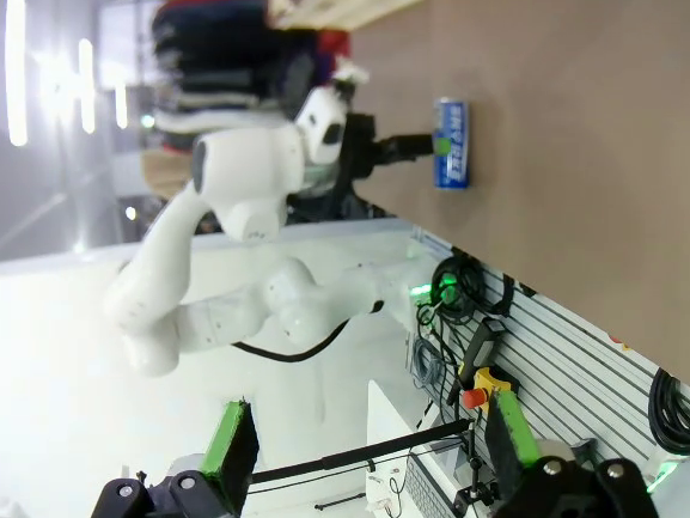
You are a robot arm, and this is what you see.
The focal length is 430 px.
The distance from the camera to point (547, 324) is 0.644 m.
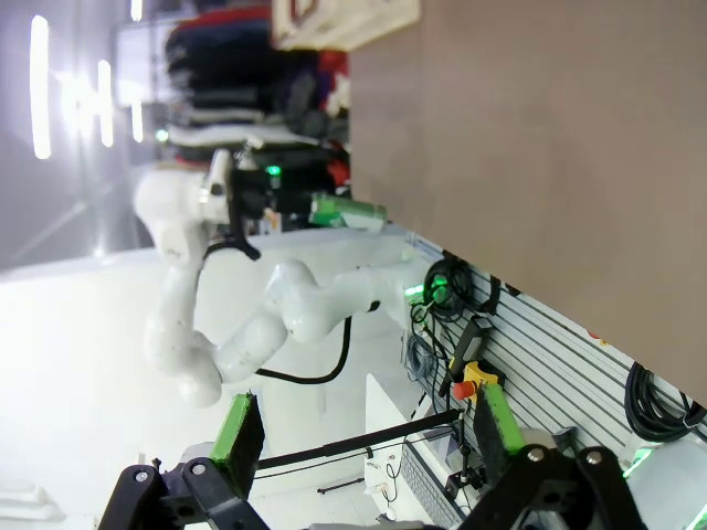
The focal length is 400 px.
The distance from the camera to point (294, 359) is 1.661 m.
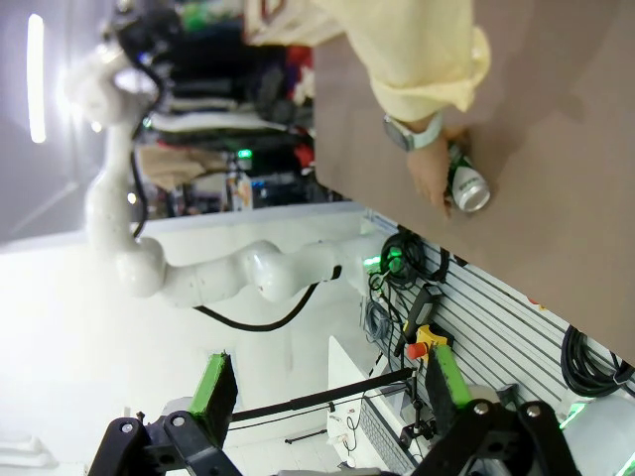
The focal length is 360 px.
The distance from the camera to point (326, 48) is 0.825 m.
